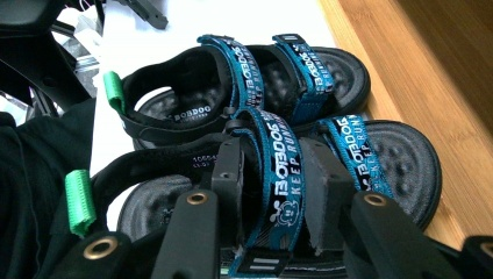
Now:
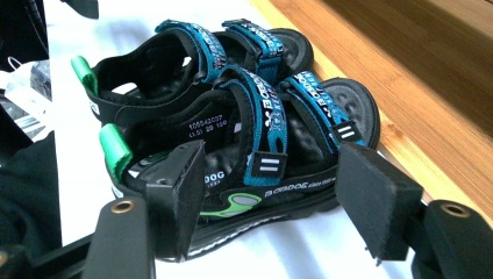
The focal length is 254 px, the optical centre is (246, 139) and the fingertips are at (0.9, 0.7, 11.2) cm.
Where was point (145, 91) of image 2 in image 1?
[180, 95]
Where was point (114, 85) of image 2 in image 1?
[149, 89]
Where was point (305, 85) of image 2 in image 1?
[347, 138]
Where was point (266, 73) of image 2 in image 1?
[308, 108]
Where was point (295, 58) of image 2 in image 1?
[347, 92]
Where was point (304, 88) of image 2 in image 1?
[344, 143]
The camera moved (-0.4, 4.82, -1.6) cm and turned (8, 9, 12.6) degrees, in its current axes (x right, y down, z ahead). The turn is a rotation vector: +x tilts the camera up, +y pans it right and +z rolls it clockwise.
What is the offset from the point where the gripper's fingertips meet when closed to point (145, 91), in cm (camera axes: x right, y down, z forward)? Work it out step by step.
In image 1: (180, 95)
Lens distortion: small
Without the rotation = (180, 95) rotated by (-8, -9, -12.6) degrees = (132, 150)
Disparity in y = 150 − 91 = 59 px
Pixels from centre = 150 − 139 = 11 px
Depth = (focal length × move down − pixels from centre × move ahead) ÷ disparity = (254 × 4.82 − 11 × (-1.6)) ÷ 59 = (1224.28 − (-17.6)) ÷ 59 = 1241.88 ÷ 59 = 21.0 cm
Right of the camera = (x − centre x) × depth ÷ focal length = (145 − 246) × 21.0 ÷ 254 = -8.4 cm
Down from the camera = (y − centre y) × depth ÷ focal length = (91 − 139) × 21.0 ÷ 254 = -4.0 cm
From the fingertips = (right, down, depth) − fingertips = (-8.4, -4.0, 21.0) − (0.9, 0.7, 11.2) = (-9.3, -4.7, 9.8) cm
Between the fingers? no
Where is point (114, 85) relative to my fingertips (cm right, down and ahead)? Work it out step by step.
In image 1: (149, 89)
Lens distortion: small
Without the rotation = (149, 89) rotated by (-8, -9, -12.6) degrees = (96, 151)
Disparity in y = 151 − 85 = 66 px
Pixels from centre = 151 − 139 = 12 px
Depth = (focal length × move down − pixels from centre × move ahead) ÷ disparity = (254 × 4.82 − 12 × (-1.6)) ÷ 66 = (1224.28 − (-19.2)) ÷ 66 = 1243.48 ÷ 66 = 18.8 cm
Right of the camera = (x − centre x) × depth ÷ focal length = (114 − 246) × 18.8 ÷ 254 = -9.8 cm
Down from the camera = (y − centre y) × depth ÷ focal length = (85 − 139) × 18.8 ÷ 254 = -4.0 cm
From the fingertips = (right, down, depth) − fingertips = (-9.8, -4.0, 18.8) − (0.9, 0.7, 11.2) = (-10.7, -4.7, 7.6) cm
Between the fingers? no
